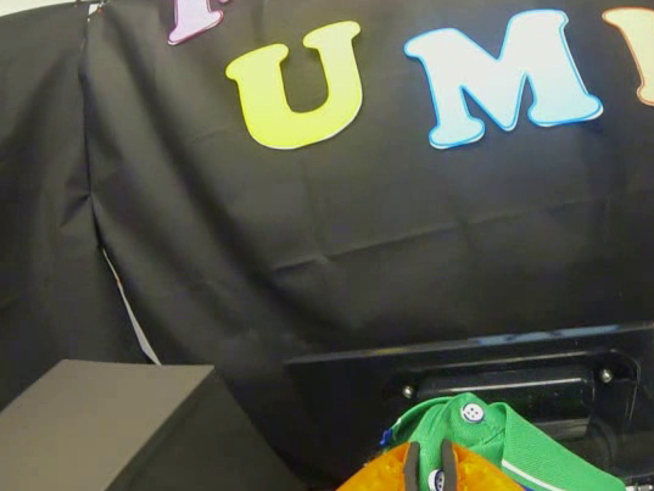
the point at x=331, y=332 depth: 944mm
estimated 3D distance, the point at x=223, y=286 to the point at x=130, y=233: 310mm
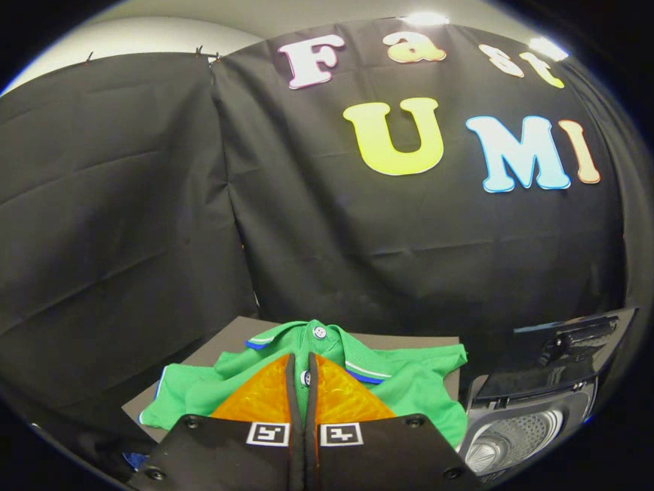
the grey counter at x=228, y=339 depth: 357mm
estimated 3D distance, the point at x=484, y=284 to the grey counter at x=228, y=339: 832mm
